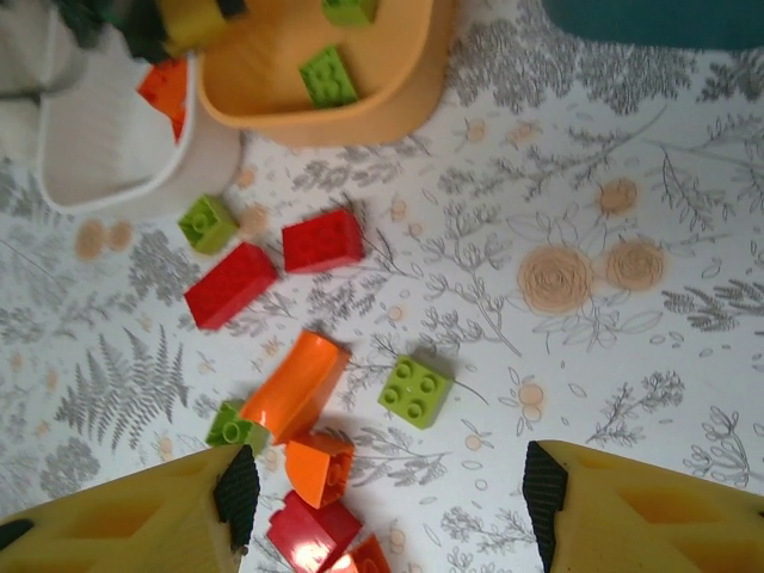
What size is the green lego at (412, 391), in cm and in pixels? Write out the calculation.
Physical size ≈ 3.4 cm
Edges: (388, 379), (441, 406)
Size in the image = √((441 - 388)² + (406 - 379)²) = 59 px
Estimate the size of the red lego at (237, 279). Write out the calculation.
Physical size ≈ 6.8 cm
Edges: (195, 318), (266, 255)
Size in the image = √((266 - 195)² + (318 - 255)²) = 95 px
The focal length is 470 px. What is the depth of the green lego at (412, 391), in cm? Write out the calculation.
Distance = focal length × physical size / size in the image = 470 × 3.4 / 59 = 27.1 cm
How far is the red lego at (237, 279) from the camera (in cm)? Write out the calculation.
Distance = focal length × physical size / size in the image = 470 × 6.8 / 95 = 33.6 cm
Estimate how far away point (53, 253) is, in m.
0.448
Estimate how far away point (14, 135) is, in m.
0.442
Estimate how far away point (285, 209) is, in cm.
34.3
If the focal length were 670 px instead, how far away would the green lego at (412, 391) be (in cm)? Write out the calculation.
Distance = focal length × physical size / size in the image = 670 × 3.4 / 59 = 38.6 cm
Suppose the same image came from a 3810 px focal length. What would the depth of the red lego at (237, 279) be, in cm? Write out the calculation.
Distance = focal length × physical size / size in the image = 3810 × 6.8 / 95 = 272.7 cm
